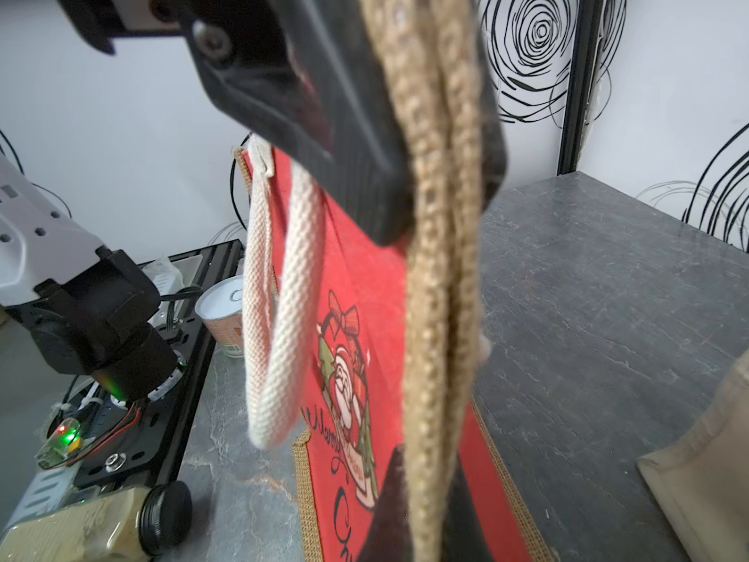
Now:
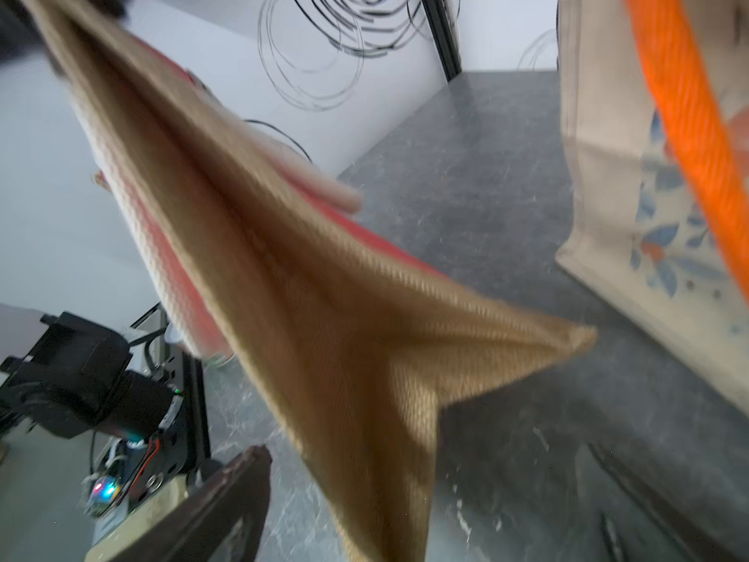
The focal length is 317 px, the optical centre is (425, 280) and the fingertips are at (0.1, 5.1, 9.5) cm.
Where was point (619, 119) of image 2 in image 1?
out of view
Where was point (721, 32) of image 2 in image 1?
out of view
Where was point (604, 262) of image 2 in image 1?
[705, 516]
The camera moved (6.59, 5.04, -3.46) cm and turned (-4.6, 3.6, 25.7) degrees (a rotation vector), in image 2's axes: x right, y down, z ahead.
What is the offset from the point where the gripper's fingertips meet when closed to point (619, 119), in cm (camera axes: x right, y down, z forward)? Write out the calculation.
In image 1: out of view, so can't triangulate
Depth: about 18.5 cm
Right of the camera: about 11.4 cm
Down from the camera: about -8.8 cm
From the fingertips = (right, down, depth) - fingertips = (11.4, -8.8, 18.5) - (0.1, 5.1, 9.5) = (11.3, -13.9, 9.0) cm
Between the fingers? no
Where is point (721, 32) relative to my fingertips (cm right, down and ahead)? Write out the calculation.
In image 1: out of view, so can't triangulate
Depth: about 12.9 cm
Right of the camera: about 12.1 cm
Down from the camera: about -9.4 cm
From the fingertips = (right, down, depth) - fingertips = (12.1, -9.4, 12.9) - (0.1, 5.1, 9.5) = (12.0, -14.5, 3.4) cm
Between the fingers? no
